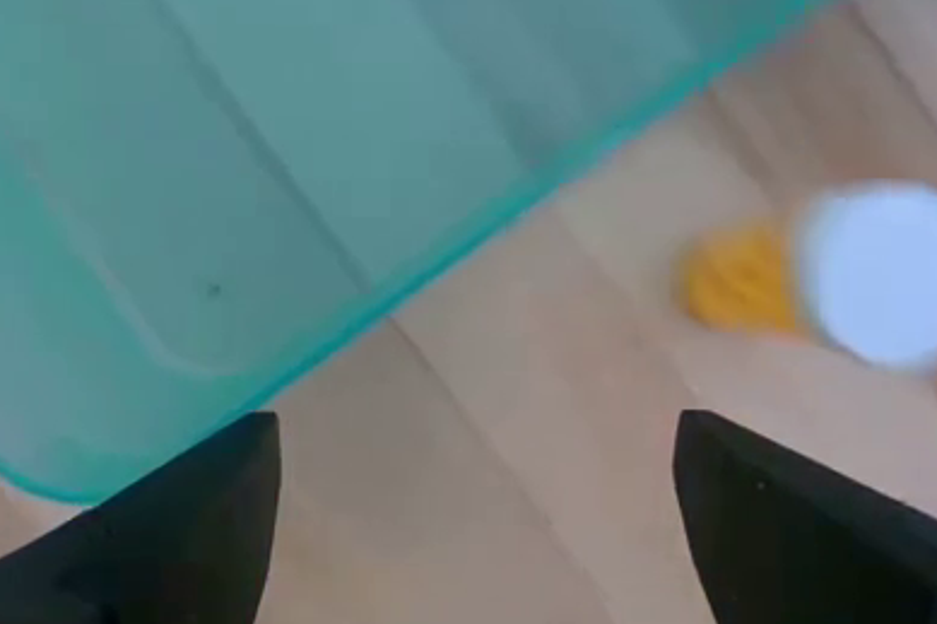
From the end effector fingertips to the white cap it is 0.063 m.
